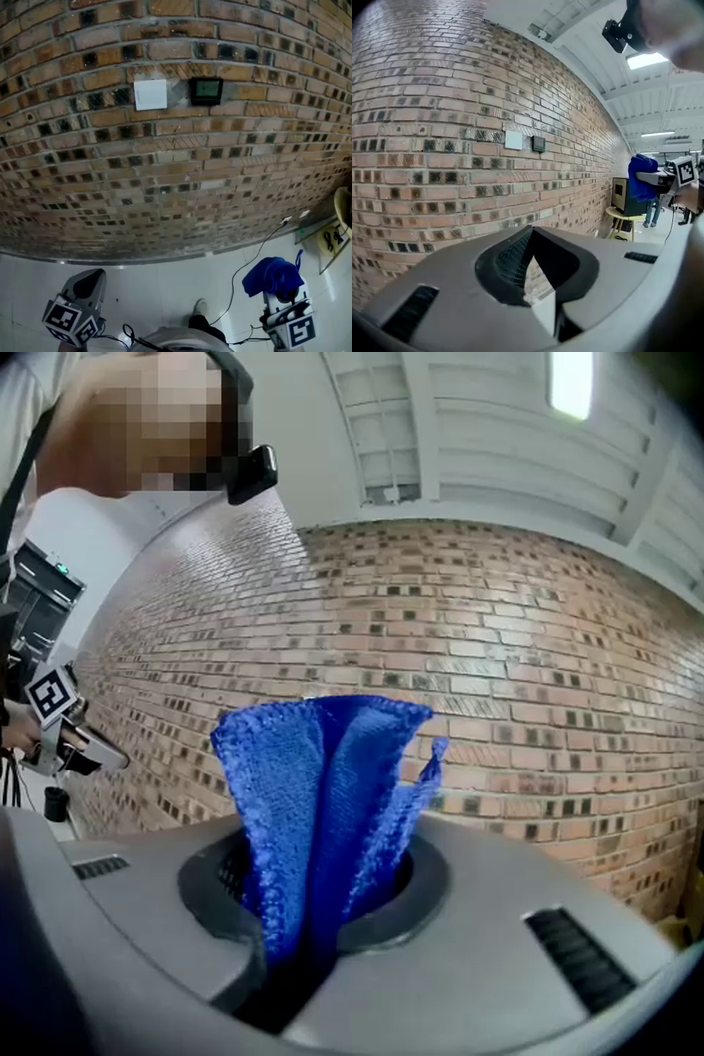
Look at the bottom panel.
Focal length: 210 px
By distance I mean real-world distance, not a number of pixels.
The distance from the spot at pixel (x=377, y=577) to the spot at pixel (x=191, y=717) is nine hundred twenty-two millimetres.
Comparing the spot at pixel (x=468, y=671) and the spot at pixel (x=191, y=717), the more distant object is the spot at pixel (x=191, y=717).
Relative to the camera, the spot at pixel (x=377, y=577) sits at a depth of seven hundred twenty-four millimetres.
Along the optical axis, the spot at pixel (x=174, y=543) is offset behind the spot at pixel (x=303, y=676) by nine hundred seven millimetres.
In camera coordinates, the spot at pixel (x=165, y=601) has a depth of one thousand sixty-nine millimetres.
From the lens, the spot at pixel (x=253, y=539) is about one thousand thirty-three millimetres away.
